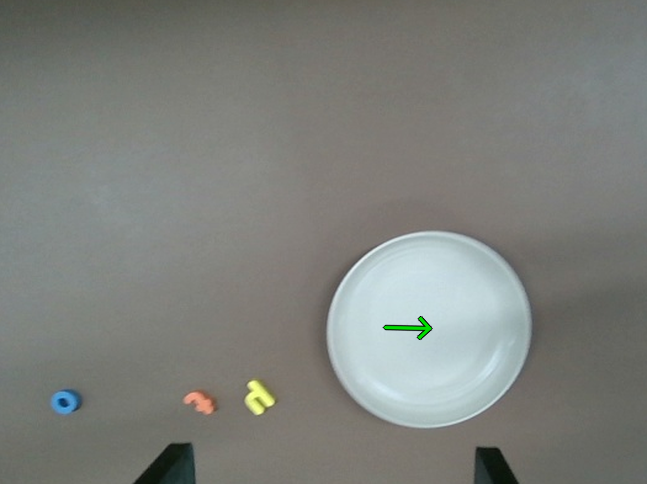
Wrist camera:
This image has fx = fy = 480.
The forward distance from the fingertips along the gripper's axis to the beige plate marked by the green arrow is 321 millimeters.
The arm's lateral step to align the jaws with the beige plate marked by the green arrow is 74 millimeters right.
